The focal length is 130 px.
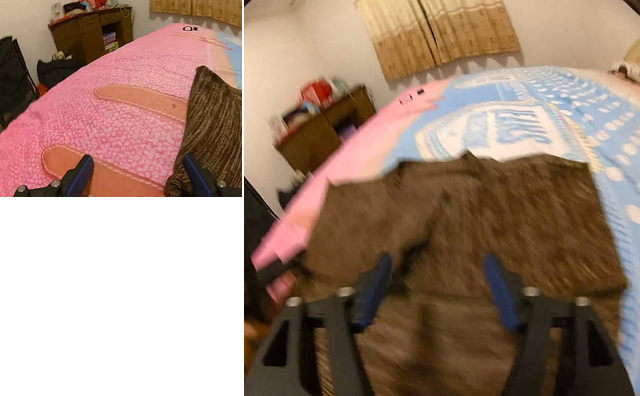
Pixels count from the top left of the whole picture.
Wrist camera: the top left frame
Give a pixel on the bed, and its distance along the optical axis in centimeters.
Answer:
[114,123], 14.5 centimeters

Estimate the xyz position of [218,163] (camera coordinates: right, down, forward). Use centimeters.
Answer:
(9.1, 5.8, 8.8)

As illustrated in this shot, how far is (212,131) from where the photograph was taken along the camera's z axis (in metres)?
0.117

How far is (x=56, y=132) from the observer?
154mm

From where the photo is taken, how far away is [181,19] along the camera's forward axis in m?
1.565

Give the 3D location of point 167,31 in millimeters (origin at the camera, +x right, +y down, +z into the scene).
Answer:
(223, -355, 587)

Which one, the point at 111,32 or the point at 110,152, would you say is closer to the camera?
the point at 110,152

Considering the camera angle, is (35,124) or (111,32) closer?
(35,124)

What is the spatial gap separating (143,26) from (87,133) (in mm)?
2243

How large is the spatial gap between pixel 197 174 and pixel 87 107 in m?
0.146

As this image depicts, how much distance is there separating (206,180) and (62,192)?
9.2 cm

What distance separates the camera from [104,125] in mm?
145

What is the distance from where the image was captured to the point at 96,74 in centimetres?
24.5

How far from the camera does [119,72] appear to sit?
0.779 feet

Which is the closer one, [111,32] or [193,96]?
[193,96]

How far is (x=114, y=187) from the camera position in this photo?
98mm

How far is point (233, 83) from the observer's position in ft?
0.595

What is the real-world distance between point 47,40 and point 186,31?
1604mm
